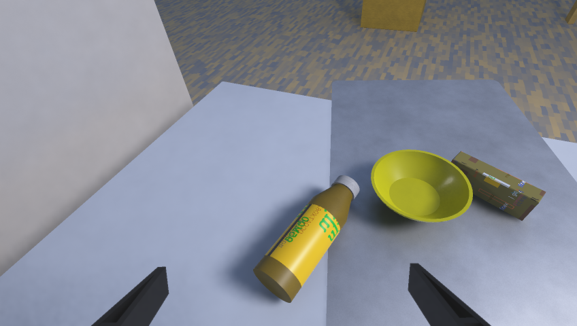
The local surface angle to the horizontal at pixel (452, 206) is 48°.
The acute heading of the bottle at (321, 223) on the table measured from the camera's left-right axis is 53°.
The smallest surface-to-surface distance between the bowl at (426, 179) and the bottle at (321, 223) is 15 mm.
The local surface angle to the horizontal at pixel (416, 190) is 0°.
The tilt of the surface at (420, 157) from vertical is 32°.
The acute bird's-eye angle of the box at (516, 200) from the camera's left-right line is 49°.
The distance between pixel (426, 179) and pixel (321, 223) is 158 mm.
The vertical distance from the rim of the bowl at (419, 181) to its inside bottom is 25 mm.
